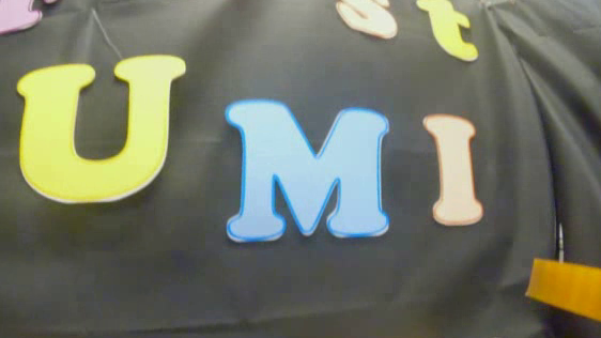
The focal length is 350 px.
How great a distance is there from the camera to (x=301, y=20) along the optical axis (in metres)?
0.728

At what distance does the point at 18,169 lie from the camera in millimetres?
494

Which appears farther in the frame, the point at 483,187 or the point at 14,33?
the point at 483,187

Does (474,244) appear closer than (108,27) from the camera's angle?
No

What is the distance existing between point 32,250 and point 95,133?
29.0 centimetres

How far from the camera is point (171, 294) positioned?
0.572m

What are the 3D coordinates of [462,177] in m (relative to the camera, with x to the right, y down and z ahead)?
(0.430, -0.001, 0.839)

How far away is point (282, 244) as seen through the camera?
0.660 m

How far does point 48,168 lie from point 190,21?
45.0cm

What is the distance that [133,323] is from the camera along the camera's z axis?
0.536m

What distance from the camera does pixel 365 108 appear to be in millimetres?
757

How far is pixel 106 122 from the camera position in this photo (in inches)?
22.67

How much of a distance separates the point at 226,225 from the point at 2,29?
0.752m

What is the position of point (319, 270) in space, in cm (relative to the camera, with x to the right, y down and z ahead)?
(4.4, 23.3, 68.0)

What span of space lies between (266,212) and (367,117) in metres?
0.328

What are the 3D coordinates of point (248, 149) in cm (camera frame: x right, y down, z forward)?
(-9.7, -4.4, 65.4)

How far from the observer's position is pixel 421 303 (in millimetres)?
766

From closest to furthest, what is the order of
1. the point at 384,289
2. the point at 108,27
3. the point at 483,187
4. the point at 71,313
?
the point at 71,313 < the point at 108,27 < the point at 384,289 < the point at 483,187

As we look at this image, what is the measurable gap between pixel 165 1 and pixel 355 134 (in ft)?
1.741

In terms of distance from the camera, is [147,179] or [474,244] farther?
[474,244]

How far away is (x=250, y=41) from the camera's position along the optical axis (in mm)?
687

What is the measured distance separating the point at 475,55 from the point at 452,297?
805 millimetres

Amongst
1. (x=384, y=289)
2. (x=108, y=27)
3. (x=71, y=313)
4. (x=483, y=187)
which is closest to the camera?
(x=71, y=313)
